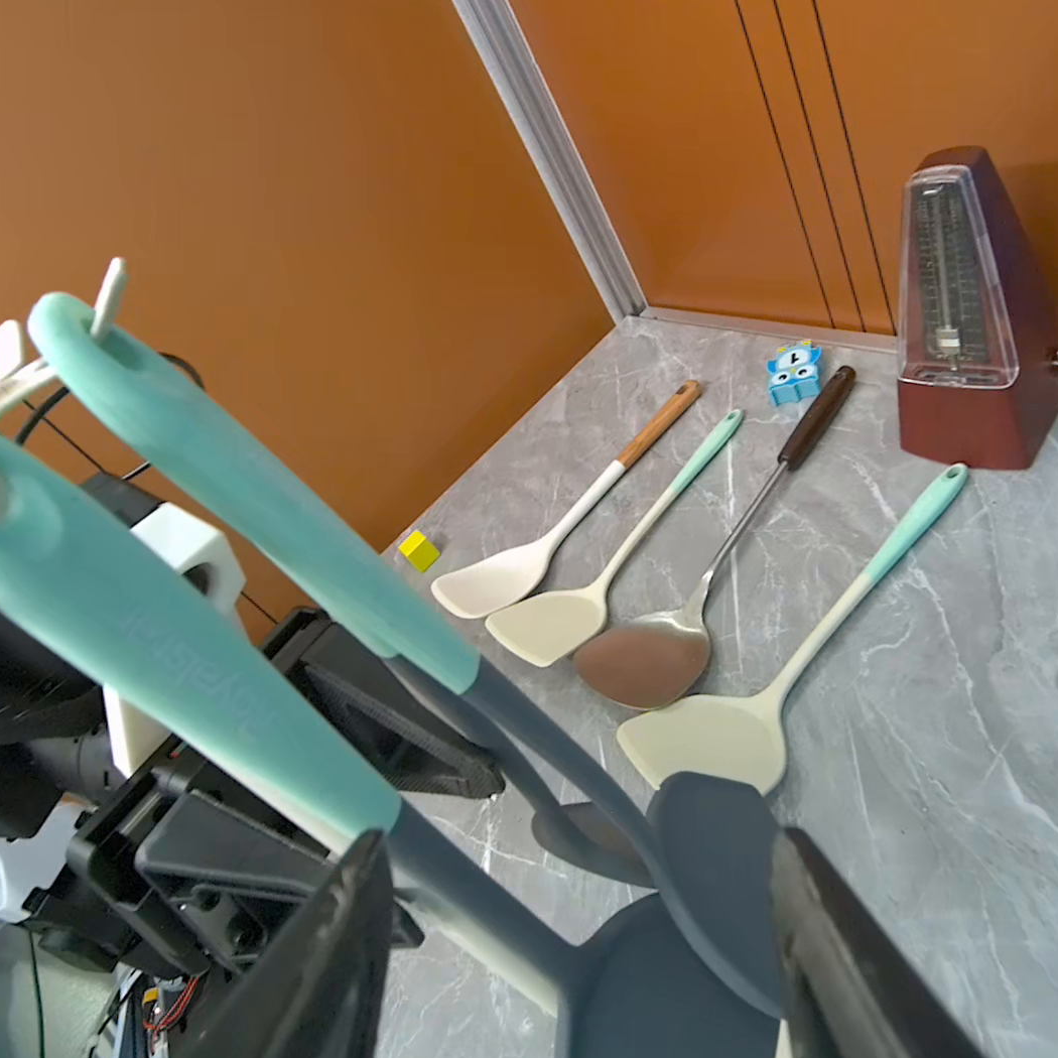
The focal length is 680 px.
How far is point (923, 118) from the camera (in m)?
0.52
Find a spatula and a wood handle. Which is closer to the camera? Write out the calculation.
Spatula: at (719, 737), depth ≈ 43.4 cm
Wood handle: at (693, 388), depth ≈ 72.9 cm
Compare the depths: 43.4 < 72.9
Answer: spatula
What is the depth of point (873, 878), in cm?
35.9
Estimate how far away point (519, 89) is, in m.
0.82
